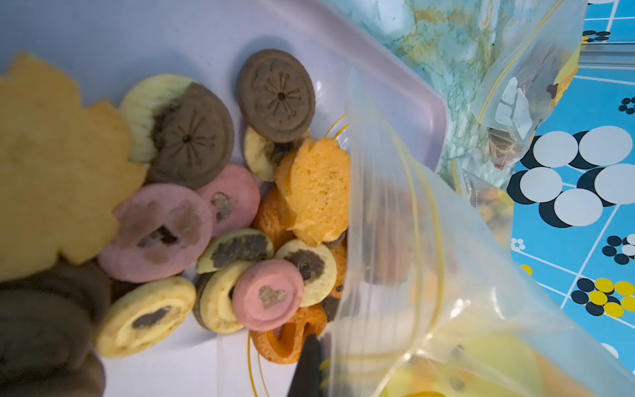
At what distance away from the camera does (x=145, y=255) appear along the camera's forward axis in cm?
7.8

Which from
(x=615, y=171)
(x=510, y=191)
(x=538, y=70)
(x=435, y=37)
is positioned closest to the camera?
(x=435, y=37)

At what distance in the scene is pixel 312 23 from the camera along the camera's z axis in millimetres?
114

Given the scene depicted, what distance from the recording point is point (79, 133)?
0.062m

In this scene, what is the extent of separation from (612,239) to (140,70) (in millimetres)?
853

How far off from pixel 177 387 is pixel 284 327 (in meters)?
0.052

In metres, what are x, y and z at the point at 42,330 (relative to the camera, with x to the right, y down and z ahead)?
(-0.062, 0.028, 0.061)

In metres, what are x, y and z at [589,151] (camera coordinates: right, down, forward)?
(0.602, -0.097, 0.606)

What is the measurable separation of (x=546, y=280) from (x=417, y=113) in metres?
0.696

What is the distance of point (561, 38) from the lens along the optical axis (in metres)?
0.313

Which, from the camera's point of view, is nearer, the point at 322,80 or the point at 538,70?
the point at 322,80

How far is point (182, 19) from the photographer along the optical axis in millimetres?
81

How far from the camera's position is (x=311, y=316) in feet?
0.430

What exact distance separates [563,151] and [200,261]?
2.705 feet

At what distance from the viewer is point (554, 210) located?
0.647m

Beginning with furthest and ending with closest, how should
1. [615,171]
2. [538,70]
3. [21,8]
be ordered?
1. [615,171]
2. [538,70]
3. [21,8]

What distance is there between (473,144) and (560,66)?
0.456 ft

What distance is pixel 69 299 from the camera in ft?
0.215

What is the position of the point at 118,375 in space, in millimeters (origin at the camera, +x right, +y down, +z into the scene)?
(-73, 61, 99)

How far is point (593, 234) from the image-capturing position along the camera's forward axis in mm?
602

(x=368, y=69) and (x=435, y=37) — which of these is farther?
(x=435, y=37)

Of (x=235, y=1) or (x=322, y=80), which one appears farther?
(x=322, y=80)

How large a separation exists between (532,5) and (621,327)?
656 mm
